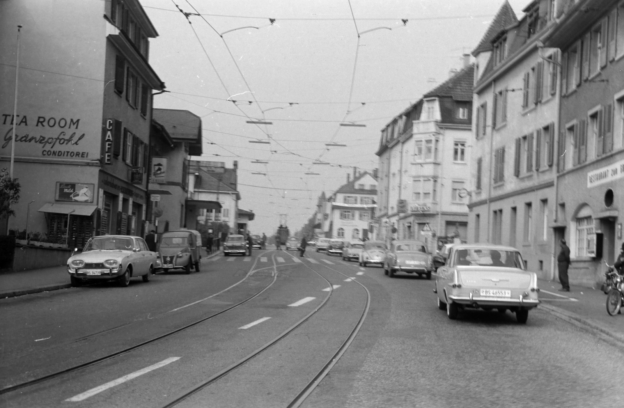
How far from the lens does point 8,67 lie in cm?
3094

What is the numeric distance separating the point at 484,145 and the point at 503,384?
116 feet

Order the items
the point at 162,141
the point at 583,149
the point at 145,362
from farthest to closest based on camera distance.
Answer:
the point at 162,141
the point at 583,149
the point at 145,362

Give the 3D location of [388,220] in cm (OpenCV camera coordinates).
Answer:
(810, 171, 7762)

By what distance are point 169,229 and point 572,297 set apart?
132 feet

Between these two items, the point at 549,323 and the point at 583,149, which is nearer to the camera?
the point at 549,323

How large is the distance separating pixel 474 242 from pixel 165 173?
1852 centimetres

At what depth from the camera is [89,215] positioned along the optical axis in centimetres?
3100

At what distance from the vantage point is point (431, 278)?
1254 inches

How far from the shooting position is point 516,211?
35.5 metres

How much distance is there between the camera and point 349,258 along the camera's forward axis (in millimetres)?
52594

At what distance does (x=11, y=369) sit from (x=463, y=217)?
58160mm

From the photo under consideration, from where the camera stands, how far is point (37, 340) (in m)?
10.1

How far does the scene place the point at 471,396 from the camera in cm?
719

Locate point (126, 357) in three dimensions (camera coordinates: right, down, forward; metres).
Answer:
(-2.25, 1.87, 8.91)

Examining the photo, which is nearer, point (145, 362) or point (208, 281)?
point (145, 362)

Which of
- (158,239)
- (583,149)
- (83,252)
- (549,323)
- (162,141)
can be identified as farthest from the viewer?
(162,141)

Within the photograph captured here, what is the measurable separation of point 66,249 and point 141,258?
719 centimetres

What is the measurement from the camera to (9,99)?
102ft

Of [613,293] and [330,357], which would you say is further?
[613,293]

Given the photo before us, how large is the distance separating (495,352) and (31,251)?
18862 mm

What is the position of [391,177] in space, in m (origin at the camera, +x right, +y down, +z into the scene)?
(8.32, -2.75, 76.62)

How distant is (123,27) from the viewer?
3612cm
